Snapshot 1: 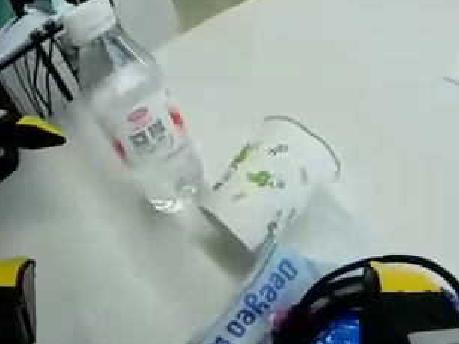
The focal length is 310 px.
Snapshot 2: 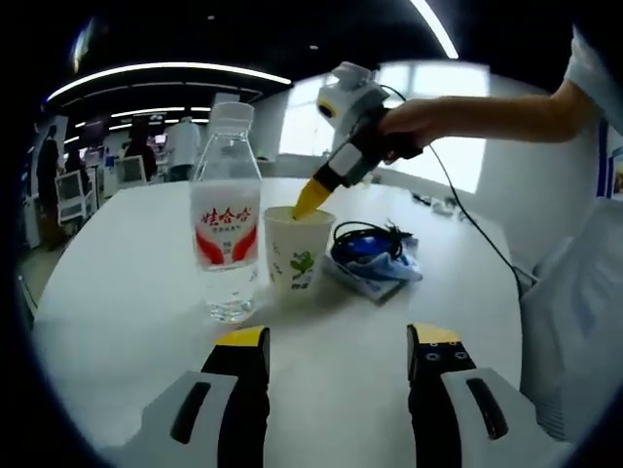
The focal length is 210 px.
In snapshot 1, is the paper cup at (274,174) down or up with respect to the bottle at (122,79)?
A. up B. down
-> B.
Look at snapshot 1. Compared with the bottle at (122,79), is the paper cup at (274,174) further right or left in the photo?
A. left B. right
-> B.
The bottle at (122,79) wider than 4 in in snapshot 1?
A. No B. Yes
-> A.
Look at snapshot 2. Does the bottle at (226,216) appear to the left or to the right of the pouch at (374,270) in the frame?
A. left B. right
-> A.
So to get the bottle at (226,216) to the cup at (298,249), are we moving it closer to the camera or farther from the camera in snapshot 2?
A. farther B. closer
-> A.
